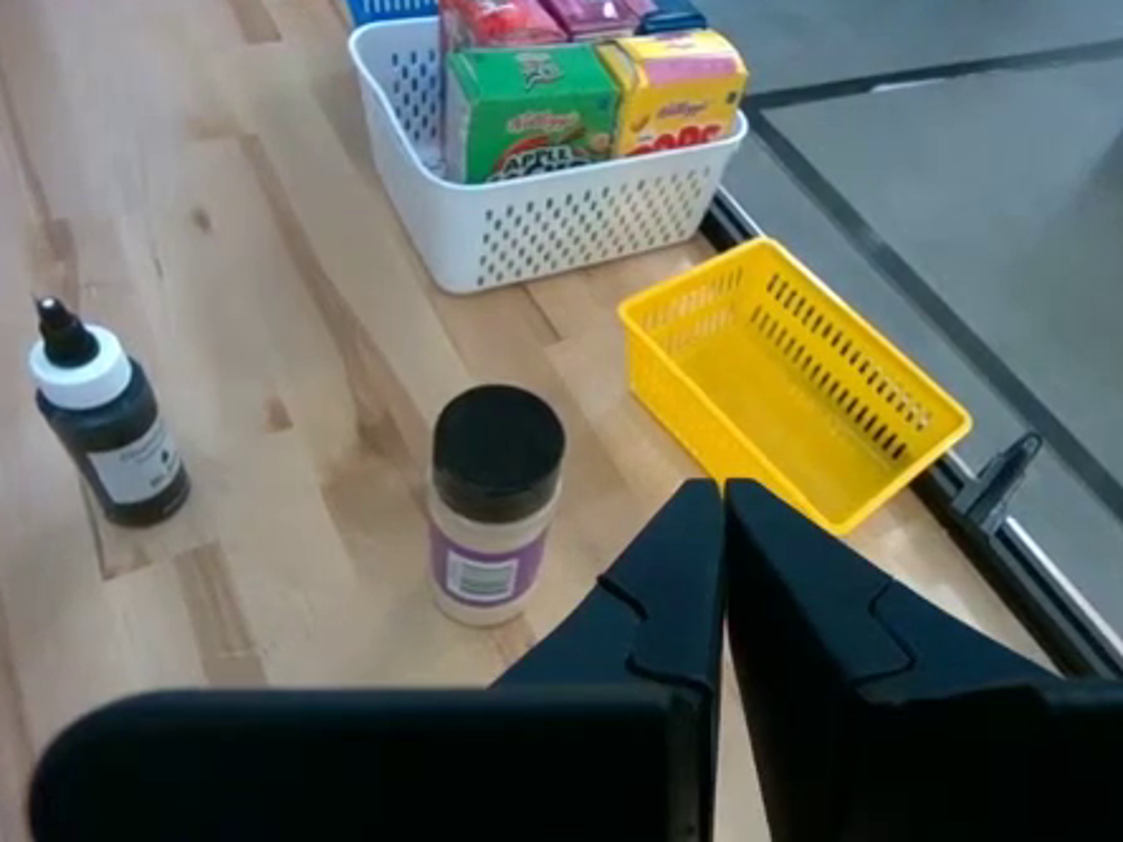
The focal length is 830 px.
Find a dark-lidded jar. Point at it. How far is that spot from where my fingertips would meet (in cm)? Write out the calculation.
Where the fingertips would meet: pixel (739, 526), depth ≈ 10.9 cm
Dark-lidded jar: pixel (499, 433), depth ≈ 28.1 cm
Forward = object depth − fingertip depth = 28.1 − 10.9 = 17.2 cm
Right of the fingertips ≈ -6.4 cm
Down from the fingertips ≈ -0.2 cm
Straight-line distance = √(forward² + right² + down²) = √(17.2² + (-6.4)² + (-0.2)²) = 18.4 cm
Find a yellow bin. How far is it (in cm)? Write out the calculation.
Pixel: (803, 410)
Edges: (661, 284), (893, 491)
Size in the image = √((893 − 661)² + (491 − 284)²) = 311 px
Actual size ≈ 16.3 cm
Depth = focal length × actual size ÷ size in the image = 830 × 16.3 ÷ 311 = 43.5 cm
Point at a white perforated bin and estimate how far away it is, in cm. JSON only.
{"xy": [517, 231], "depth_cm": 42.5}
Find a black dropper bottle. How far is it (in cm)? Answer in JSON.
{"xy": [94, 390], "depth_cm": 27.9}
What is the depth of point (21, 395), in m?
0.368
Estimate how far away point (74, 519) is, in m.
0.339
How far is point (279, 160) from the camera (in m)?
0.495
